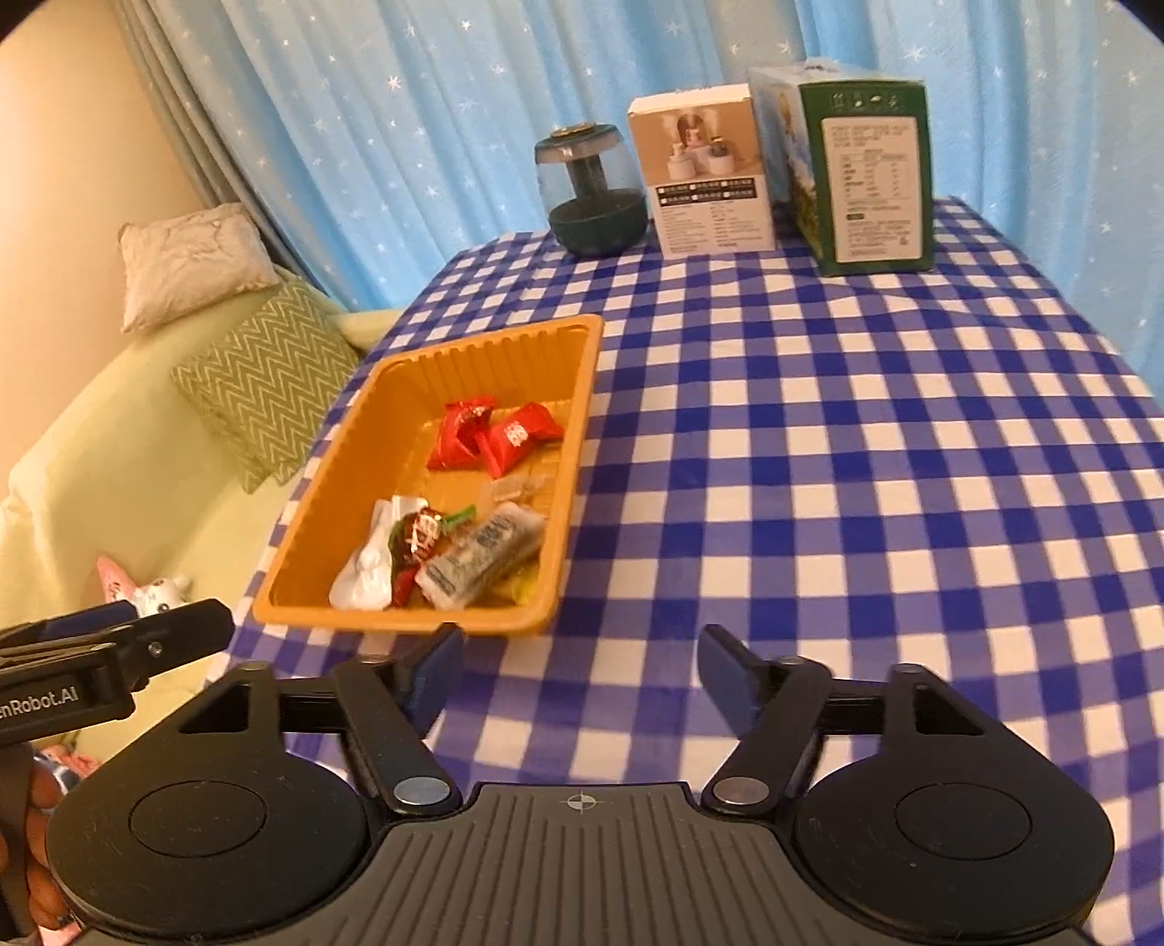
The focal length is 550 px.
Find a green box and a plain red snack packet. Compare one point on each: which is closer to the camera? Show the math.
Green box: pixel (850, 132), depth ~ 35.7 cm
Plain red snack packet: pixel (507, 442), depth ~ 41.0 cm
Depths: 35.7 < 41.0
Closer to the camera: green box
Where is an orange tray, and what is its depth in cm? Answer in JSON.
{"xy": [377, 455], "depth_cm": 43.6}
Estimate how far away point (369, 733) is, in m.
0.07
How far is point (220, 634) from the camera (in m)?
0.16
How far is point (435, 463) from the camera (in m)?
0.44
